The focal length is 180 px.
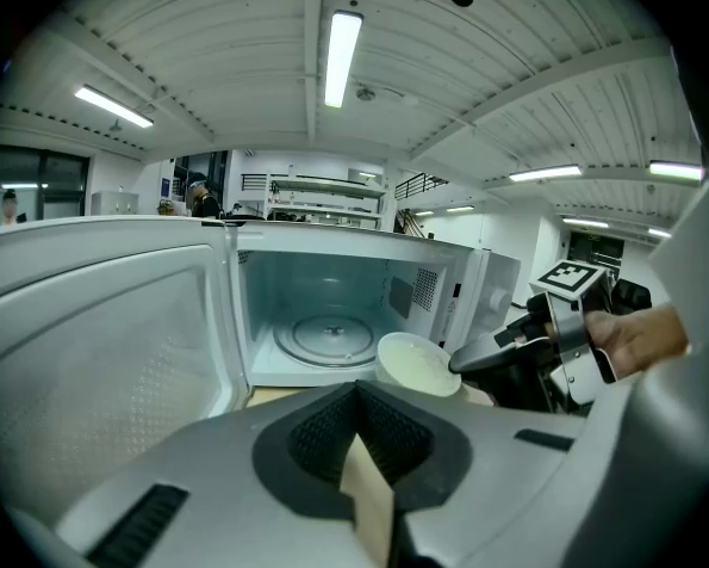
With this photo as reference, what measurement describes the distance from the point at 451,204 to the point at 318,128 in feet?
15.383

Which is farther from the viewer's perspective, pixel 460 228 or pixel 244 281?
pixel 460 228

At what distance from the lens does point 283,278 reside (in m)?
0.453

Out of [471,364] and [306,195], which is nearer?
[471,364]

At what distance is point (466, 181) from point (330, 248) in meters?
4.839

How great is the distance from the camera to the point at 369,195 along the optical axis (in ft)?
10.289

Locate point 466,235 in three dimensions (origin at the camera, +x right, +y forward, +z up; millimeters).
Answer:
(3525, 5093, 1558)

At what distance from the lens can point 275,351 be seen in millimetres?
293

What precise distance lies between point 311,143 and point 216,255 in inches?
147.20

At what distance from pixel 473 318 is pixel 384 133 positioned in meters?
3.593

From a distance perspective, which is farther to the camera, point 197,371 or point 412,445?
point 197,371

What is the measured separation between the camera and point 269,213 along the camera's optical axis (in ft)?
9.203

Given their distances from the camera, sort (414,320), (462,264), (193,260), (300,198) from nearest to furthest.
1. (193,260)
2. (462,264)
3. (414,320)
4. (300,198)

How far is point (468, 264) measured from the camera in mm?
254

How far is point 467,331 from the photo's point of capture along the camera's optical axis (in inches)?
10.17

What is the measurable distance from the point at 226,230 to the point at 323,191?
10.791 ft

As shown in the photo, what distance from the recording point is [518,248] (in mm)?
3691

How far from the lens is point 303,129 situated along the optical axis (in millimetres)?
2600

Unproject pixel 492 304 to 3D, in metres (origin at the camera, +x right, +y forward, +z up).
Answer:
(0.218, 0.243, -0.031)

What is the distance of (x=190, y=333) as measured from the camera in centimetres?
12.8

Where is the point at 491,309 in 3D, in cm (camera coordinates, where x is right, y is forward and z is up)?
(22.1, 24.8, -3.9)

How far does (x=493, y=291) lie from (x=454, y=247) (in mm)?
97

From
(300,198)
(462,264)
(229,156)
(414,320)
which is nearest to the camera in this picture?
(462,264)
